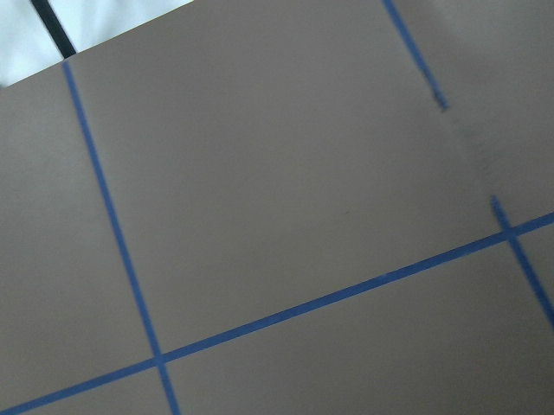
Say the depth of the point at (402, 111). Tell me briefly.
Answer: Around 44.7 centimetres.
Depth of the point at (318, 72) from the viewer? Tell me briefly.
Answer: About 46.8 centimetres from the camera.
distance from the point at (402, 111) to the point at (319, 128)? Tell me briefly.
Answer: My estimate is 9.3 centimetres.
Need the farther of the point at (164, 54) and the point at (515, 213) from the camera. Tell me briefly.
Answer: the point at (164, 54)
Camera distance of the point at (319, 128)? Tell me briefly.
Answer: 45.9 centimetres from the camera.
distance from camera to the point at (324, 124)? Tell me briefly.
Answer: Estimated at 45.9 centimetres.
